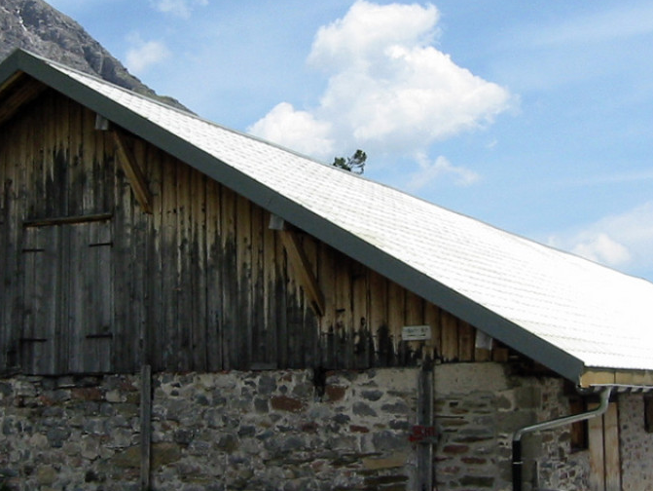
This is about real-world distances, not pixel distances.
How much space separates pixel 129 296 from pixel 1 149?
3.17 m

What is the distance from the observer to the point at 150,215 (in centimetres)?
1418

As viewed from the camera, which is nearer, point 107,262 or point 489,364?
point 489,364

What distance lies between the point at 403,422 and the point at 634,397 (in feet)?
17.3

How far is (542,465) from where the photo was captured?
467 inches

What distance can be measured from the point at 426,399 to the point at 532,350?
1.73m

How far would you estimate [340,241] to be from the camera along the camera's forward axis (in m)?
11.9

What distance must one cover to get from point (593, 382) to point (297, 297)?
378 centimetres

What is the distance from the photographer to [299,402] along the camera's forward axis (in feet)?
42.1

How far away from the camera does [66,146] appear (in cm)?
1483

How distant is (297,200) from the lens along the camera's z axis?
40.8 ft

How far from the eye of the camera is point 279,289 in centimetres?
1315

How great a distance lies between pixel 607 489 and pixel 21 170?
30.7 ft

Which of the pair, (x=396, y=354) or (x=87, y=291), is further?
(x=87, y=291)

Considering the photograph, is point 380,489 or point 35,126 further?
point 35,126

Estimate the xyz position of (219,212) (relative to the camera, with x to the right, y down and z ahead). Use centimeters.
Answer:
(-139, -42, 1368)

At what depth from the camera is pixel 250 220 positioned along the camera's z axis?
1343 cm

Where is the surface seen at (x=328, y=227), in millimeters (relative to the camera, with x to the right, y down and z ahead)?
(20, -204, 11945)

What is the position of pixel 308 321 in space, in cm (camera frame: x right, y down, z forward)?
(-22, 93, 1290)

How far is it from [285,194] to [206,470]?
3709 mm

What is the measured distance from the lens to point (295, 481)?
12.7 m
